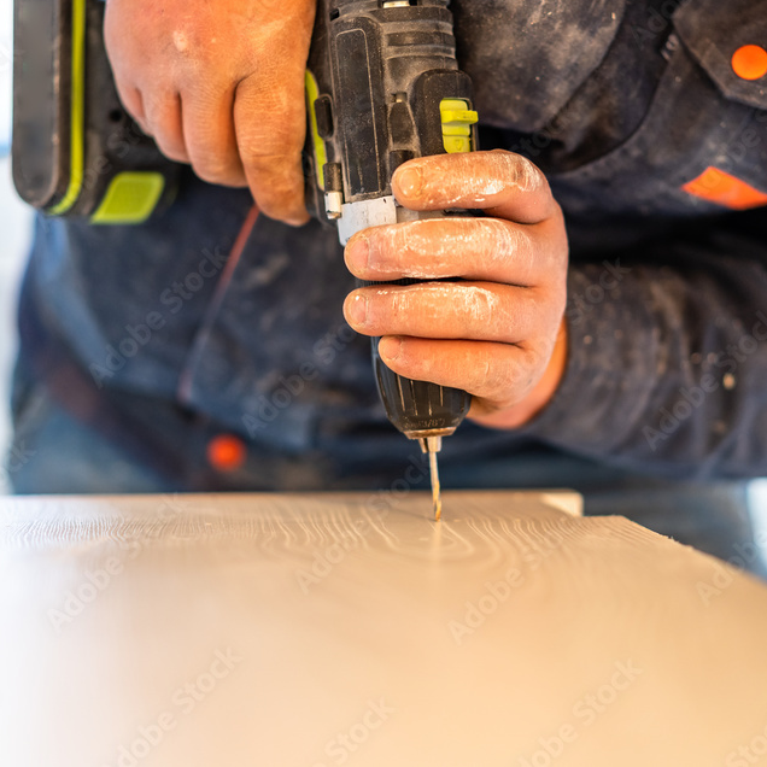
| the drill bit seen at (x=435, y=472) depth (cm) | 36.6 |
| the drill bit seen at (x=435, y=472) - width (cm) | 0.4 |
